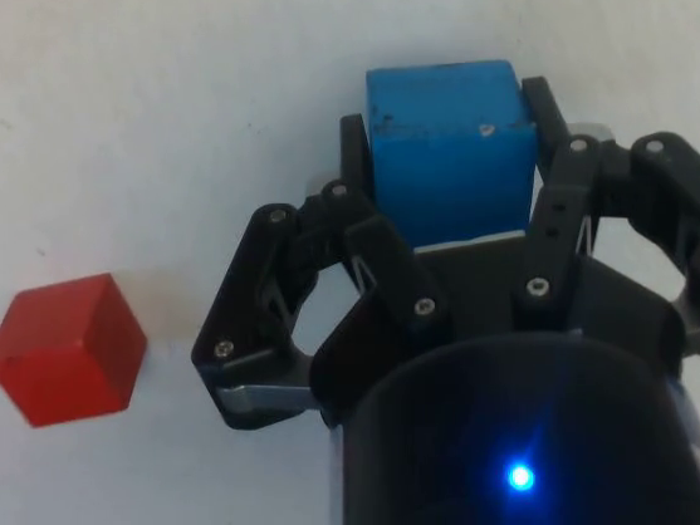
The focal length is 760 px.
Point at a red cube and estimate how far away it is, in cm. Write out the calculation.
Pixel: (68, 348)
Edge pixels: (50, 285), (80, 418)
Size in the image = √((80 − 50)² + (418 − 285)²) = 136 px
True size ≈ 6.7 cm
Depth = focal length × true size ÷ size in the image = 760 × 6.7 ÷ 136 = 37.4 cm
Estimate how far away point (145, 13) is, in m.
0.30
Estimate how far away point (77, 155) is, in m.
0.34
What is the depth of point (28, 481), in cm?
47.9
